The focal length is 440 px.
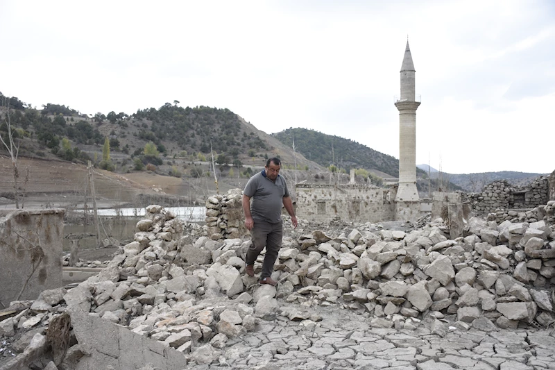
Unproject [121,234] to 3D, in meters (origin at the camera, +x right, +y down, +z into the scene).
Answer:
(-8.17, 2.62, 22.98)

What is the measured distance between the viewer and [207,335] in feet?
13.8

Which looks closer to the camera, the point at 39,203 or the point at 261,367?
the point at 261,367

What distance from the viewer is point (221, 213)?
29.0 feet

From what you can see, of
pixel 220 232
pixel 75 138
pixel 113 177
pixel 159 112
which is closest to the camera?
pixel 220 232

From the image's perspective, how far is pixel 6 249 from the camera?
5.62m

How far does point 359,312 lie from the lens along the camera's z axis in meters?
5.03

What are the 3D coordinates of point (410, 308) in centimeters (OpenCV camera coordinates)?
(148, 137, 486)

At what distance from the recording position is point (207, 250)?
264 inches

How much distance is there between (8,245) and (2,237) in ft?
0.43

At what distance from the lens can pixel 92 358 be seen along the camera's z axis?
3256mm

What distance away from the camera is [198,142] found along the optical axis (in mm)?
66562

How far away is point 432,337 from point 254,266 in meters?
2.55

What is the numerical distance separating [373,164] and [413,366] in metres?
76.1

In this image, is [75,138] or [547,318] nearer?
[547,318]

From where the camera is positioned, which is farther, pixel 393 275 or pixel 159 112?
pixel 159 112

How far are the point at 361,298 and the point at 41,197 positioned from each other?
1141 inches

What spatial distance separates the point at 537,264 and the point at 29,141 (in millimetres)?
43855

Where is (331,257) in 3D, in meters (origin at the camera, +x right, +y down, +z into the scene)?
(0.75, 1.00, 6.01)

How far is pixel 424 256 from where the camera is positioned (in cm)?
551

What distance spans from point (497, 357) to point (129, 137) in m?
63.0

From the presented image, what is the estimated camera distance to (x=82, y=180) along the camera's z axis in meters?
32.9

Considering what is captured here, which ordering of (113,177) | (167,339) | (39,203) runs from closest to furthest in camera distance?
(167,339)
(39,203)
(113,177)
